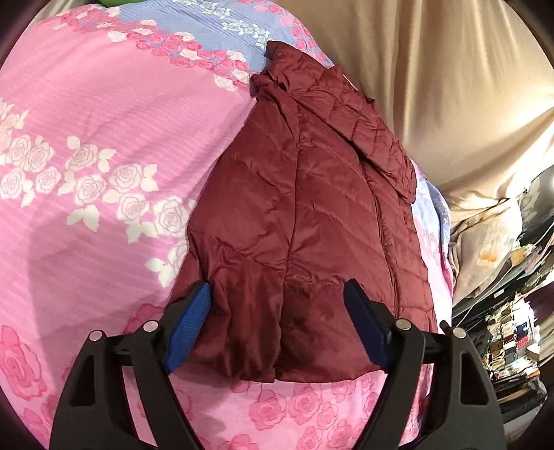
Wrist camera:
(1) Who's closer to the camera, the spot at (106, 139) or the spot at (297, 86)?
Solution: The spot at (106, 139).
(2) whether the spot at (436, 132) is farther from the viewer than the spot at (322, 374)
Yes or no?
Solution: Yes.
(3) Range to the spot at (213, 83)?
Solution: Approx. 226 mm.
(4) Give the 3D distance separating the spot at (297, 86) and the spot at (276, 357).
Solution: Approx. 374 mm.
(5) The spot at (322, 374) from the spot at (106, 139), distance?
Solution: Approx. 241 mm.
(6) Estimate the distance from the camera to the spot at (164, 264).
Solution: Approx. 115 mm.
(7) What's the distance from my viewpoint to the spot at (276, 357)?
Solution: Approx. 118 mm.
